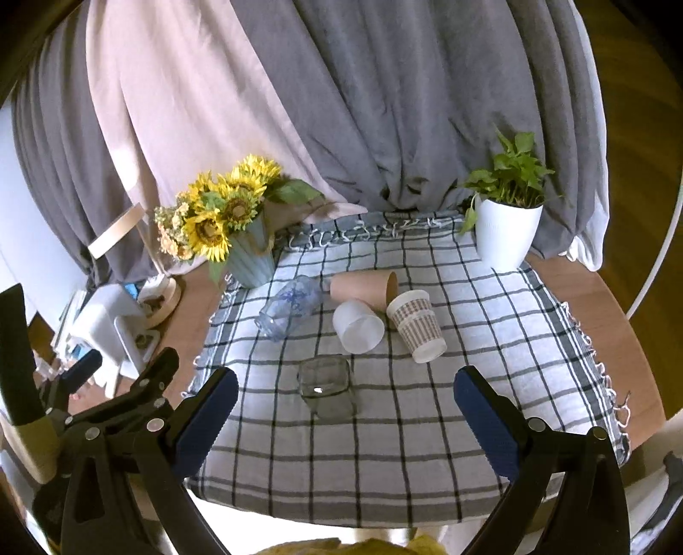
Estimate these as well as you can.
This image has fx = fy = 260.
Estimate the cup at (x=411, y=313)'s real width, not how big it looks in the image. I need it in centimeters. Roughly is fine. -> 6 centimeters
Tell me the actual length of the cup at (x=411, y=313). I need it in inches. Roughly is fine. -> 4 inches
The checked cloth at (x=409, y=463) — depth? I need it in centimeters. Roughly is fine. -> 27 centimeters
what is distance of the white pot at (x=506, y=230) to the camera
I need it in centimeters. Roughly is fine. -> 39 centimeters
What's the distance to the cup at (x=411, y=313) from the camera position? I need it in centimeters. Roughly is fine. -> 37 centimeters
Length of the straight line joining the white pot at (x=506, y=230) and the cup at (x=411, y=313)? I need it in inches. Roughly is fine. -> 9 inches
